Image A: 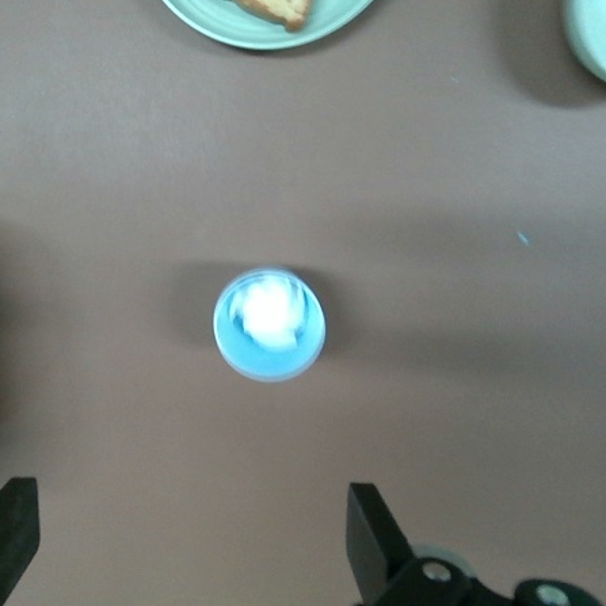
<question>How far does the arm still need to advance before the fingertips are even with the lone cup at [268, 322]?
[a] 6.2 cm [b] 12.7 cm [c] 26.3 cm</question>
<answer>[c]</answer>
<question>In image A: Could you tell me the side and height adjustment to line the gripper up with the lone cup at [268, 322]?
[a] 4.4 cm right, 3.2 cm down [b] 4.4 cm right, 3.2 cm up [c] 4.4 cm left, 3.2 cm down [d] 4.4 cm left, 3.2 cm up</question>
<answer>[b]</answer>
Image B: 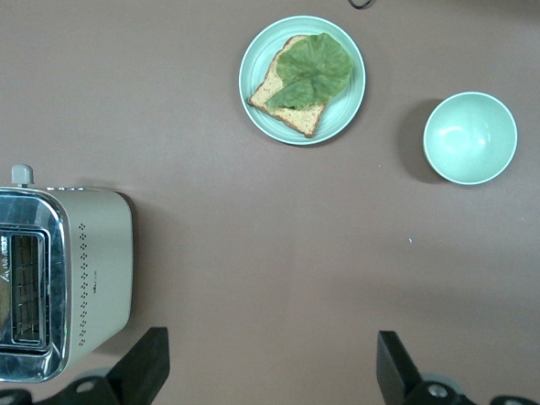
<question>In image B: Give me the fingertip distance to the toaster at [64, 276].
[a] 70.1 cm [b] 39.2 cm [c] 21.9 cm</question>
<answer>[b]</answer>
